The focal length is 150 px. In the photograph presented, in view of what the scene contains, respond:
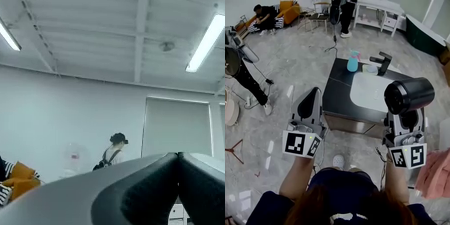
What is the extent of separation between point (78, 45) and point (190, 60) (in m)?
2.295

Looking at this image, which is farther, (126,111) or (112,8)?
(126,111)

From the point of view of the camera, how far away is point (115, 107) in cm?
390.2

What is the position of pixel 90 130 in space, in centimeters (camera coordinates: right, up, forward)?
(-51.7, -42.1, 382.9)

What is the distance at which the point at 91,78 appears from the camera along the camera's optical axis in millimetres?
3928

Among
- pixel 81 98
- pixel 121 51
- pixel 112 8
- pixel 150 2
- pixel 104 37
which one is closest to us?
pixel 150 2

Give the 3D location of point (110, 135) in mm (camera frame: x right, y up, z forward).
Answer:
(-54, -536, 3752)

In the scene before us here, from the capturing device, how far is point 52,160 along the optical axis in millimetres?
3779

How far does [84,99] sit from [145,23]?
2.573 m

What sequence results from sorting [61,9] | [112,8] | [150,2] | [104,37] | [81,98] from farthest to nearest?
1. [81,98]
2. [104,37]
3. [61,9]
4. [112,8]
5. [150,2]

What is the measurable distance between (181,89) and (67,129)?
2.958m

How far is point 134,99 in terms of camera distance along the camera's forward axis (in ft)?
12.778

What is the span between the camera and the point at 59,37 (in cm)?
302.3

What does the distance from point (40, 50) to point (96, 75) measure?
55.46 inches

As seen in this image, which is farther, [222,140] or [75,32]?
[222,140]

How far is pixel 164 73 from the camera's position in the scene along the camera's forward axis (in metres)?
3.374

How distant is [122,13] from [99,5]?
37.1 cm

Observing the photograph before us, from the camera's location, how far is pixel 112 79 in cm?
381.5

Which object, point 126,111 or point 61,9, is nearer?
point 61,9

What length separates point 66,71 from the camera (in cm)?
404.4

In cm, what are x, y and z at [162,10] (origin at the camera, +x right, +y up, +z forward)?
(60.8, 145.3, 177.2)

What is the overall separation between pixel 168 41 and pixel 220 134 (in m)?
2.923

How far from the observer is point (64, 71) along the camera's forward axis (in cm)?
405.2
